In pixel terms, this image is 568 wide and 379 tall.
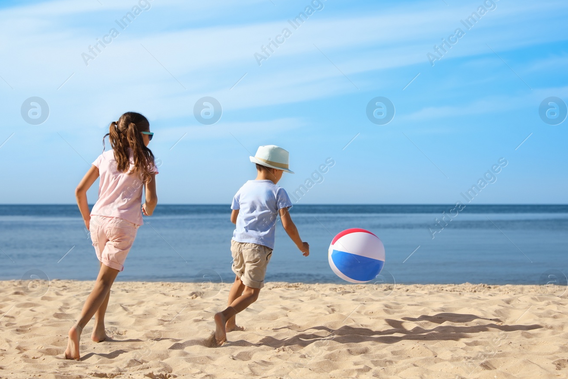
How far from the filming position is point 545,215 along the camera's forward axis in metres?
58.9

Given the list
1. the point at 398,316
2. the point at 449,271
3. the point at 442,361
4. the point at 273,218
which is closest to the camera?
the point at 442,361

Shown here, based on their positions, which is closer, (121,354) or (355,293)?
(121,354)

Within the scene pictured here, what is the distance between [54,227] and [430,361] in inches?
1143

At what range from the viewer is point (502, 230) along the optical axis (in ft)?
90.3

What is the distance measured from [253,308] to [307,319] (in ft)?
2.87

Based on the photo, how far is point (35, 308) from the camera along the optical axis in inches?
237

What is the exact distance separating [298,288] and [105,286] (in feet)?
14.1

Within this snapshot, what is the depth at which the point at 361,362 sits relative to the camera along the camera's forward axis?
402 cm

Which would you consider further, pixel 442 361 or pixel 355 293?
pixel 355 293

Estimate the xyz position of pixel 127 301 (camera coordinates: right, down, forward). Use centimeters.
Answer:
(-211, 151, 665)

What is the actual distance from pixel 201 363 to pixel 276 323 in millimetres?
1552

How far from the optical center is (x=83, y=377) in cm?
353

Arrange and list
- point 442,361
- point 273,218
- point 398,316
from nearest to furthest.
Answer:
point 442,361
point 273,218
point 398,316

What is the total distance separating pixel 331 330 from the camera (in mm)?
5134

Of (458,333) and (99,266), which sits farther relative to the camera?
(99,266)

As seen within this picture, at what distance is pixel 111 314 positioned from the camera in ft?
19.4

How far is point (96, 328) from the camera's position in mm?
4638

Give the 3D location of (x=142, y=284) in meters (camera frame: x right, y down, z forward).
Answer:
(-2.54, 1.71, 8.83)

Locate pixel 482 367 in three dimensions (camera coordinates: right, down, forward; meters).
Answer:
(1.58, 1.42, 3.84)

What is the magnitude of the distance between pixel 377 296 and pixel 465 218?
4239cm

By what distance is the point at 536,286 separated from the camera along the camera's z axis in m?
8.27

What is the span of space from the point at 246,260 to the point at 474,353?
220cm
